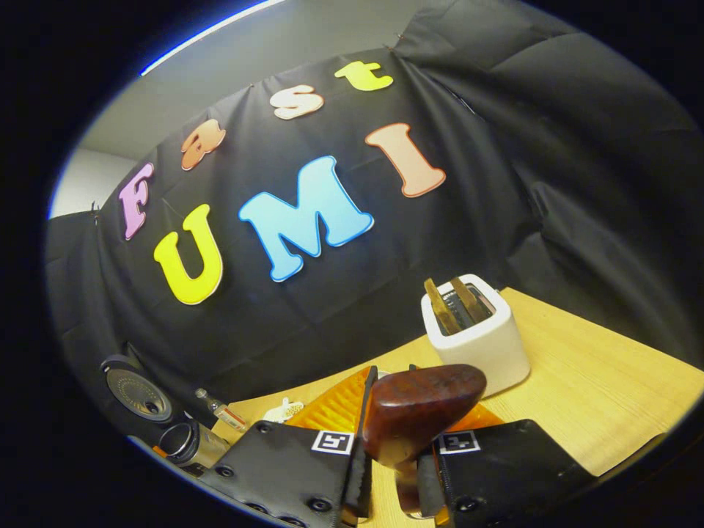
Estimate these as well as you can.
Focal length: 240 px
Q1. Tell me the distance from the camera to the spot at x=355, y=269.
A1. 68.8 cm

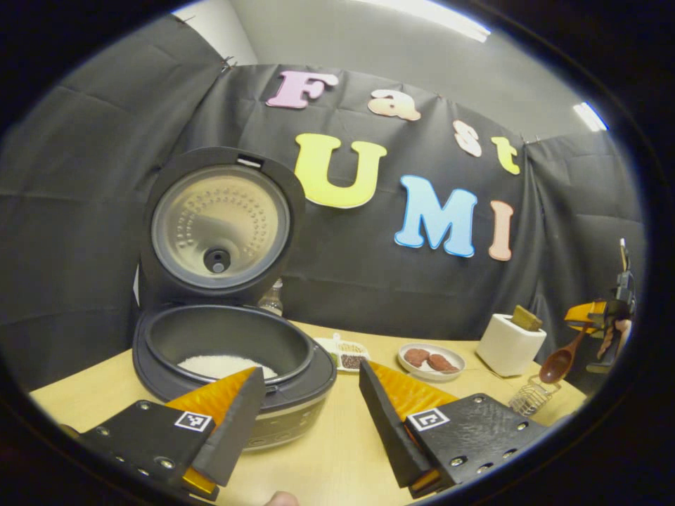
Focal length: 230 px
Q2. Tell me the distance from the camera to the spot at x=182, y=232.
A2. 28.5 cm

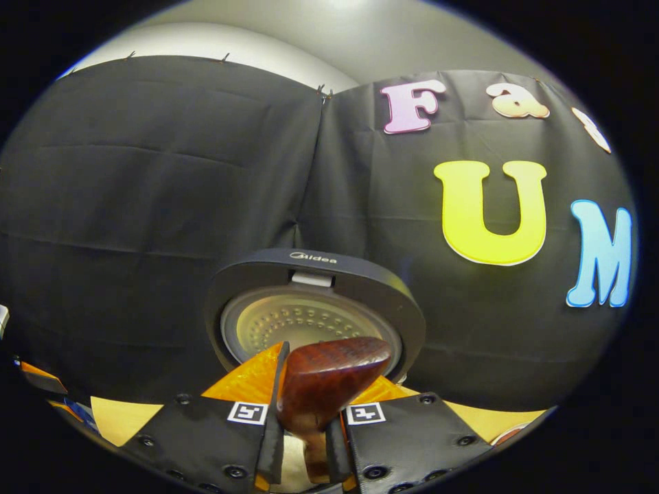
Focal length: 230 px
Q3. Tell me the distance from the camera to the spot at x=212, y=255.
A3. 75.8 cm

